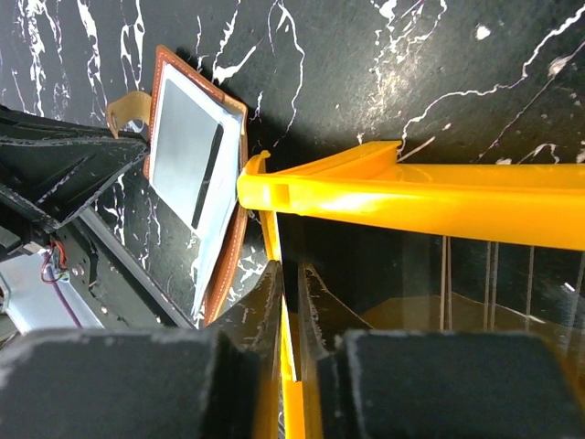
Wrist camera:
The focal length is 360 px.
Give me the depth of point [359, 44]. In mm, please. about 151 mm
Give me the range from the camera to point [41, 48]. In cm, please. about 31.1 cm
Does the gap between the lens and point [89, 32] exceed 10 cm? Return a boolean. true
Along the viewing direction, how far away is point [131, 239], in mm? about 331 mm
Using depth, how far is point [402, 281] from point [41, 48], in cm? about 35.7 cm
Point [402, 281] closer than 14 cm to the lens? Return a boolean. false
